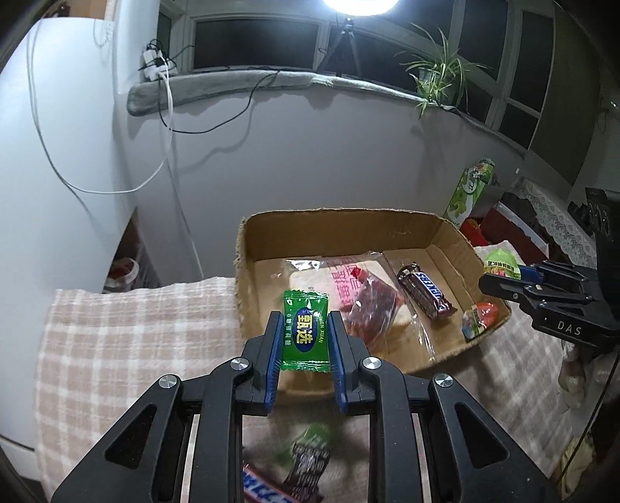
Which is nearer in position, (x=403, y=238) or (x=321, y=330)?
(x=321, y=330)

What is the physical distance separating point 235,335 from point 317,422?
106 millimetres

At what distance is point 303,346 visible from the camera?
11.3 cm

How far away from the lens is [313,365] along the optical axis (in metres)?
0.11

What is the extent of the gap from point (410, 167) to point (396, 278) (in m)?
0.57

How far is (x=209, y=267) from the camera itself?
29.89 inches

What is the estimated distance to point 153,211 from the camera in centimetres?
56.1

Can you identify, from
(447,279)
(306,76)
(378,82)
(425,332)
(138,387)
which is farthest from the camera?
(378,82)

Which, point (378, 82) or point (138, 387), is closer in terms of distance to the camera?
point (138, 387)

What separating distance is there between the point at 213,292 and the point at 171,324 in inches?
2.22

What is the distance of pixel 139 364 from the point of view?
0.16 meters

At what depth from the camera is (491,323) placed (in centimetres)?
19.1

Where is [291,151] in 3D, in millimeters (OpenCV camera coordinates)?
(-37, -267, 560)

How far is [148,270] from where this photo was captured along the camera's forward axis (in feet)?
2.12

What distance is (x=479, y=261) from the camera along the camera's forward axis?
22.8 cm

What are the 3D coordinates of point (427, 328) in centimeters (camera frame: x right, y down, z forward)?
(13.2, 7.7, 22.6)

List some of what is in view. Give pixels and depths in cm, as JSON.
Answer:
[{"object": "green candy", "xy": [304, 331], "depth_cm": 11.6}]

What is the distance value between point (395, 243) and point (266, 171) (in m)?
0.41
